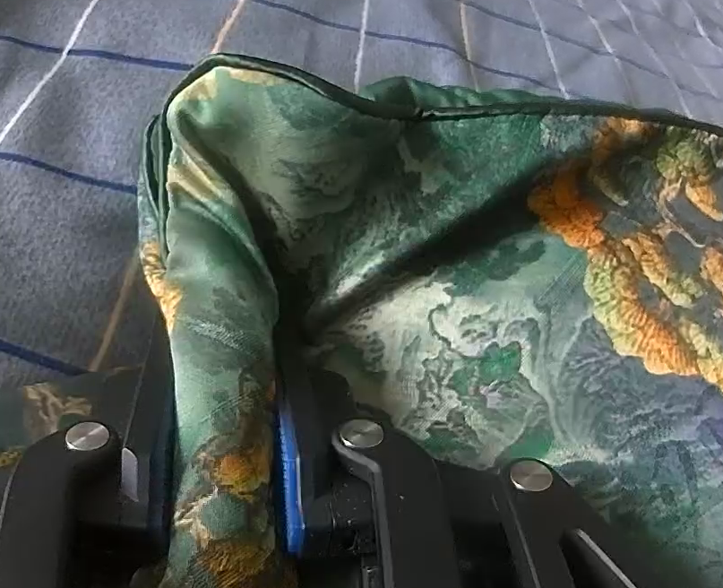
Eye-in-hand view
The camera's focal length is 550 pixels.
Is pixel (622, 546) nearer the camera than pixel (92, 175) is?
Answer:
yes
How far does pixel (602, 147) lie from the point of view of this shot (metres)? Number only.
Answer:
0.140
Guess how far the green garment located at (582, 278) is from the lens. I need it in metres. Number only.
Answer:
0.139
Is pixel (513, 2) further away from the camera than pixel (173, 37)?
Answer:
yes
How far back from the lens is pixel (305, 419) (metres)? Number only.
Answer:
0.089
Camera distance of pixel (73, 103) (metres)? Number only.
Answer:
0.135
How far are the green garment located at (582, 278) and pixel (73, 103) from each other (metres)? Number only.
Answer:
0.148
